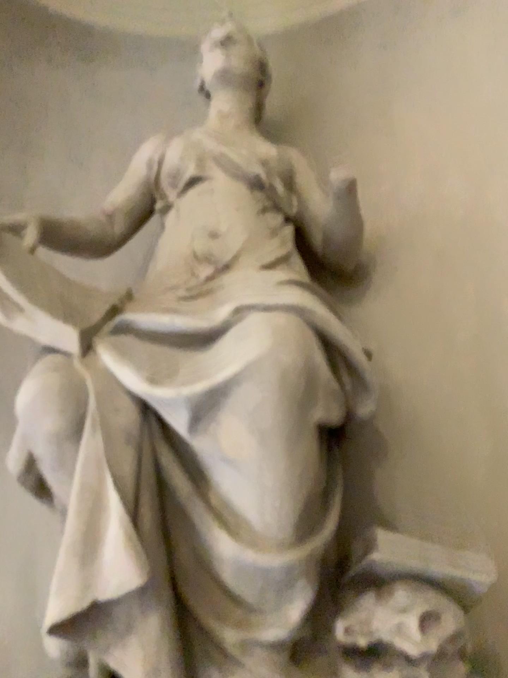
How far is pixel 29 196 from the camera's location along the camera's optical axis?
9.80ft

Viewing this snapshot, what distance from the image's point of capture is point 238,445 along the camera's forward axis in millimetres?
1376

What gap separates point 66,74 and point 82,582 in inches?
119

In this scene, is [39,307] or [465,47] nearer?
[39,307]

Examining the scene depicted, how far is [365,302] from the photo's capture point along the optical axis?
2.68m

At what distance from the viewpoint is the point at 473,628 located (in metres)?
2.00

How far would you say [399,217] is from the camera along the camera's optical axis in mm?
2732

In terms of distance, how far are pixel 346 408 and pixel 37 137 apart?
2.47m

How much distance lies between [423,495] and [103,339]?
4.73ft

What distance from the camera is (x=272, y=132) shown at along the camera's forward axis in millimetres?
3271

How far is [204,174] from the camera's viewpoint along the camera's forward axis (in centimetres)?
234

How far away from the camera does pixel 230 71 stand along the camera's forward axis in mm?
2654

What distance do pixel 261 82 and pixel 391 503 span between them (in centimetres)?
213

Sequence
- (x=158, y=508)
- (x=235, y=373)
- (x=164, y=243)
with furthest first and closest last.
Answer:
(x=164, y=243) > (x=158, y=508) > (x=235, y=373)

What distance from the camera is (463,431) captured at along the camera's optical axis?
2.26 metres

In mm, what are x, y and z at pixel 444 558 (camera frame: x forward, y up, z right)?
(1579, -627, 536)

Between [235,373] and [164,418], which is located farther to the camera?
[164,418]

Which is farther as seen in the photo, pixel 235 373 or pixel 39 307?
pixel 39 307

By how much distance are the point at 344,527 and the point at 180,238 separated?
131 centimetres

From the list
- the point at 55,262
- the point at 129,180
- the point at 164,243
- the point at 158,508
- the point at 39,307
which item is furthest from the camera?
the point at 55,262

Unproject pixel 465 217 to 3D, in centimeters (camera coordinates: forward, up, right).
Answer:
(253, 54, 95)

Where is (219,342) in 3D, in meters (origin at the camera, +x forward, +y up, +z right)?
(1.51, -0.01, -0.10)

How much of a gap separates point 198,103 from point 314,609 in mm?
2910
